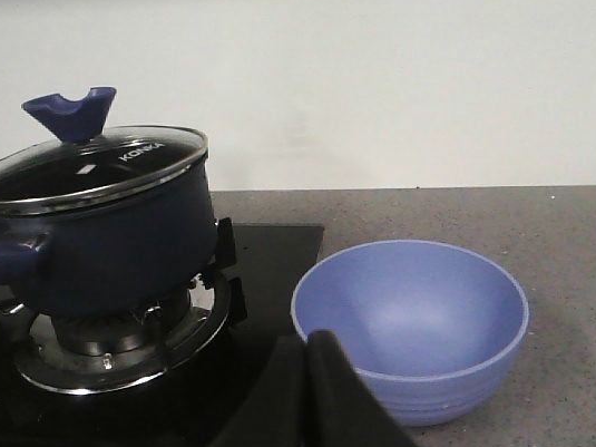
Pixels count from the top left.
Question: what is distance of the spot at (177, 165) to the camera
I need it in m. A rough figure will do.
Answer: 0.37 metres

Question: Say which is more distant from the camera: the spot at (418, 31) or the spot at (10, 127).
Answer: the spot at (10, 127)

Question: Please report the distance between the lens and the spot at (557, 326). I need it in m. A rough figure will do.
Answer: 0.43 metres

Question: Please tell me the depth of the spot at (388, 361) as seen from the camera. I need it in m. A rough figure will do.
Answer: 0.40 metres

